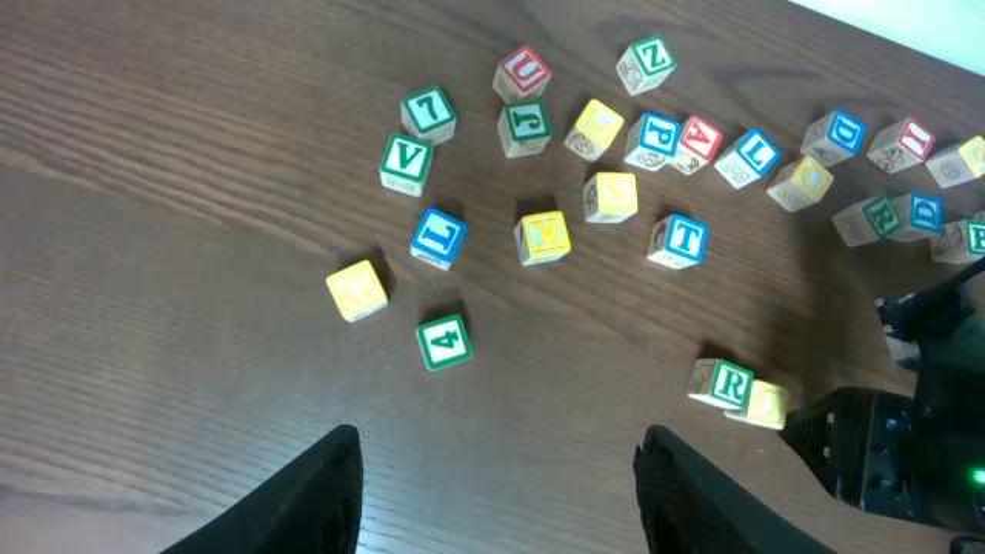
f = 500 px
- Suppose a pointer is wrongly resting on the green cube near <442, 336> instead of the yellow block near <601, 122>. To fix it, should it slide right or left in the picture?
- Right
- Which would be the incorrect pick if the instruction was 'take the one on the left in this view', the yellow block near <601, 122> or the green cube near <442, 336>?
- The yellow block
- With a gradient filter shading the upper part of the frame, which of the yellow cube near <354, 283> or the yellow block near <601, 122> receives heavier shading?
- The yellow block
